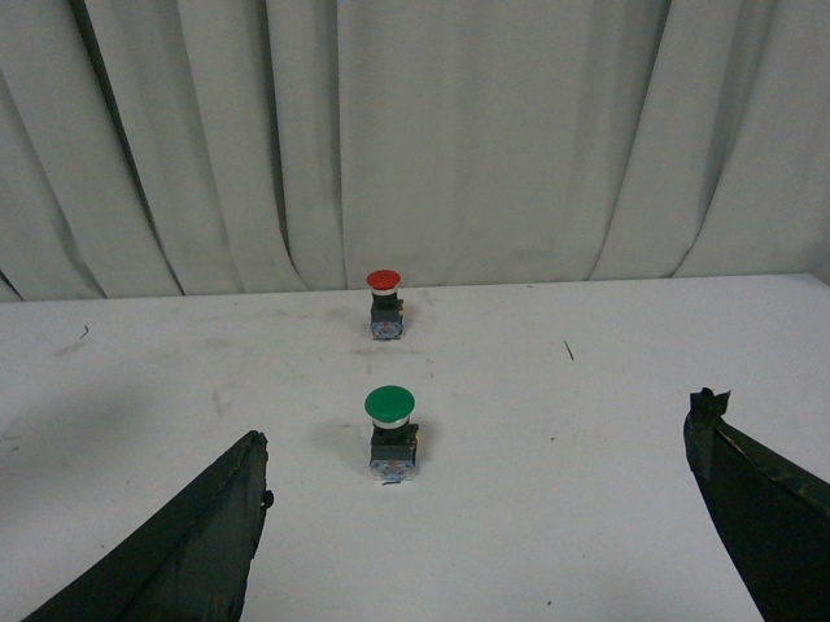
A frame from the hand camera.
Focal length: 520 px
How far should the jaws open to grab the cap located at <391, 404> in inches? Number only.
1.4
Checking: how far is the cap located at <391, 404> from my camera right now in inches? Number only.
15.7
